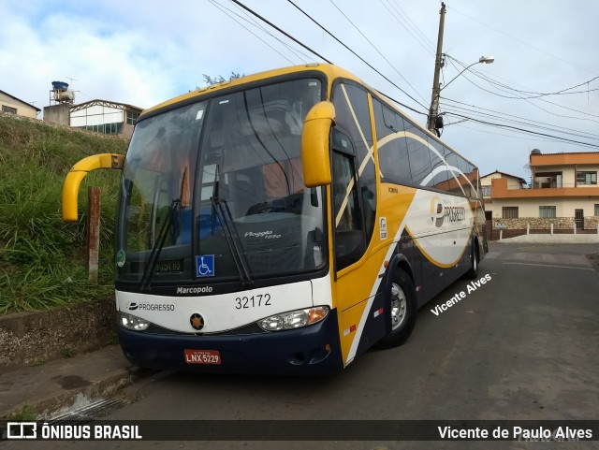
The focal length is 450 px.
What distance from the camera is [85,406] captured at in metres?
4.32

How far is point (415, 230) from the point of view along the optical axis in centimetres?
642

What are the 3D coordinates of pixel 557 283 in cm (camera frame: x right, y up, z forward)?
(639, -144, 1110)

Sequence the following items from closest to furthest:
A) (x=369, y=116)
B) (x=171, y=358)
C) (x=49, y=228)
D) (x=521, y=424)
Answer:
(x=521, y=424) < (x=171, y=358) < (x=369, y=116) < (x=49, y=228)

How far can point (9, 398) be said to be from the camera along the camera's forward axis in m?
4.14

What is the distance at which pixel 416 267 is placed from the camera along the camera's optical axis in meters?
6.29

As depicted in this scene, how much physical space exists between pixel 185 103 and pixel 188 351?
2513 mm

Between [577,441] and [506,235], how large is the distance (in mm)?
42560

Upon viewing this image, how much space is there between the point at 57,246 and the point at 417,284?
516 cm

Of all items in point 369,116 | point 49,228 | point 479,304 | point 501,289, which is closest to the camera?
point 369,116

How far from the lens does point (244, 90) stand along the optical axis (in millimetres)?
4434

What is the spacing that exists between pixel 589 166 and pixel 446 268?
140 feet

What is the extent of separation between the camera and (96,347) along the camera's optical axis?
579 cm

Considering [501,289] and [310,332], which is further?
[501,289]

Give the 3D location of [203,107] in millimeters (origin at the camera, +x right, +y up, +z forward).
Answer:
(-968, 1189, 4516)

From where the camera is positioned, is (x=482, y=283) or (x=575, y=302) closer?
(x=575, y=302)

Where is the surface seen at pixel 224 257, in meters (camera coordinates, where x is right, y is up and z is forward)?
(-0.67, -0.29, 3.95)

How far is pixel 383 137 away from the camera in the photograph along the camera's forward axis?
220 inches

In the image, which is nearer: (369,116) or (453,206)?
(369,116)

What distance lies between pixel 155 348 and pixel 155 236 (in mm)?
1068

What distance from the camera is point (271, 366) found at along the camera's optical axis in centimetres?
383

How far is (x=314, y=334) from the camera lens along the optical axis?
12.1 ft

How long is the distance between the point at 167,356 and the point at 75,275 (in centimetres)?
261
